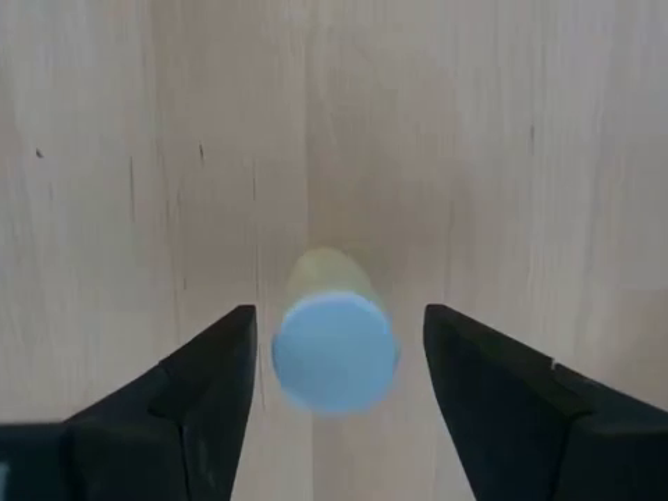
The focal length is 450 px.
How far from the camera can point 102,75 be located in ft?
0.451

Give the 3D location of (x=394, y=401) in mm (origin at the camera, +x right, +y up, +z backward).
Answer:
(22, -55, -166)

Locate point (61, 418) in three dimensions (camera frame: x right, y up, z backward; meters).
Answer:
(-0.102, -0.063, -0.163)

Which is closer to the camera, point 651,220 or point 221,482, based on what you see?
point 221,482

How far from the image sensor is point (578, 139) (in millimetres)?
148

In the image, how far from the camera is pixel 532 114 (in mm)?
146

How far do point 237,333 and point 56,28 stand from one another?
0.388 ft

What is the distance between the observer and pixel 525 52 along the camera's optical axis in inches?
5.59

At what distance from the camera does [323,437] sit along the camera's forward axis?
16.8 centimetres

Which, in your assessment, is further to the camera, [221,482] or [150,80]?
[150,80]

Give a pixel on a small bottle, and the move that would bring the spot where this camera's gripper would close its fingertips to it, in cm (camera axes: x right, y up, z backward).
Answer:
[333,341], offset (-0.3, -0.1, 1.0)

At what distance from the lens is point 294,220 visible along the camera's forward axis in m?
0.150

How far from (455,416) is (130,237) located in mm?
115

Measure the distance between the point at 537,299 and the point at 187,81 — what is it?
136 mm

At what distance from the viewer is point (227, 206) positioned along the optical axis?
14.8cm

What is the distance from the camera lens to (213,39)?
5.38 inches

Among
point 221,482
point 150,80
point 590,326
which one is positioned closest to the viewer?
point 221,482

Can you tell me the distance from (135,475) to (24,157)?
0.456ft
